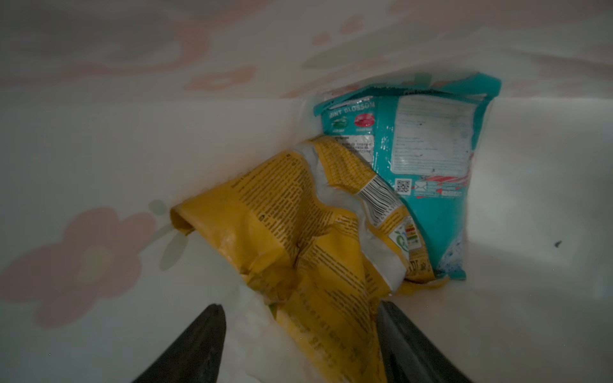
<question>What's the range from the camera to the spot at (414, 356)? I need it in cm. Format: JSON</question>
<answer>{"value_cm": 6.6}</answer>
<question>Which one is more distant from the lens: the teal packet at (431, 159) or the spot at (219, 316)? Format: JSON</question>
<answer>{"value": "teal packet at (431, 159)"}</answer>
<question>If I'm looking through this camera, how far away is the spot at (384, 152)? I need it in cm. Format: JSON</question>
<answer>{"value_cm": 18.0}</answer>
<question>Does the gap between the lens and the spot at (376, 330) exceed 20 centimetres? Format: JSON</question>
<answer>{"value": false}</answer>
<question>Okay, the spot at (457, 290) versus the spot at (210, 332): which one's closer to the camera? Format: JSON</question>
<answer>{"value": "spot at (210, 332)"}</answer>
